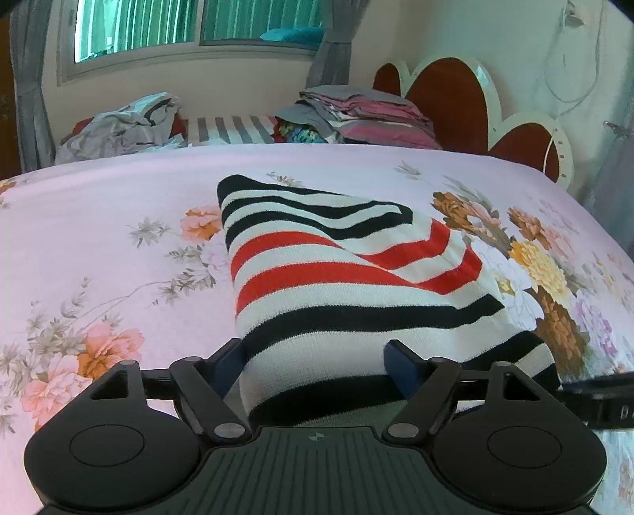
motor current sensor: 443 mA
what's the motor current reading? the motor current reads 443 mA.
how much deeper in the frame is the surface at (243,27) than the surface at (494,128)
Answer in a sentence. The distance from the camera to the surface at (243,27) exceeds that to the surface at (494,128) by 40.8 cm.
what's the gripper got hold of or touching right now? its fingers are on a striped piece of cloth lying on the bed.
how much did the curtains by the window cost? can't tell from the photo
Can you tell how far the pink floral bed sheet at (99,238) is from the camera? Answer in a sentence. Measured from the camera, the pink floral bed sheet at (99,238) is 24.6 cm away.
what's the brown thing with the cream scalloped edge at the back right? it looks like the headboard of the bed.
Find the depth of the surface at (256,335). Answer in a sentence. The distance between the lens and the surface at (256,335) is 14.1 cm.
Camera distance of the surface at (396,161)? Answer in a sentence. From the viewpoint of this photo, the surface at (396,161) is 50.3 cm away.
